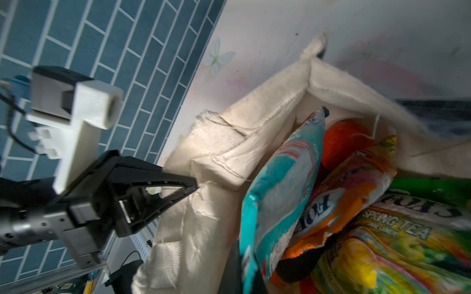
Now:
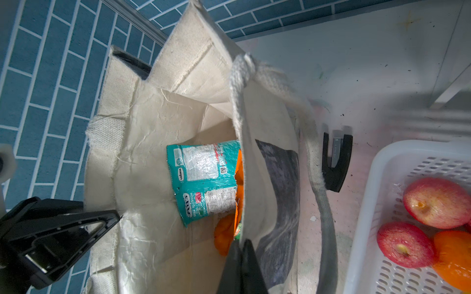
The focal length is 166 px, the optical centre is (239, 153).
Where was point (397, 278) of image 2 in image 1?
out of view
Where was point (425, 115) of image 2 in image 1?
out of view
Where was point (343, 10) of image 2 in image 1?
out of view
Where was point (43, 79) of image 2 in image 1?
out of view
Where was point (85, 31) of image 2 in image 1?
out of view
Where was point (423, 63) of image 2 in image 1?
out of view
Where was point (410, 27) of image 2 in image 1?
out of view
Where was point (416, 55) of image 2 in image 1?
out of view
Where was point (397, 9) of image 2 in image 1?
out of view
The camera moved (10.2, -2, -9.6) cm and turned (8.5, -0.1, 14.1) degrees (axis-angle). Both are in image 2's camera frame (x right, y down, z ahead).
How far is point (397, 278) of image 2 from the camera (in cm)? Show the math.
Same point in image 1: out of view, so can't triangulate
Depth by eye ≈ 25.5 cm
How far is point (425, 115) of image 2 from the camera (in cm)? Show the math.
Same point in image 1: out of view, so can't triangulate
Depth by eye ≈ 26.9 cm
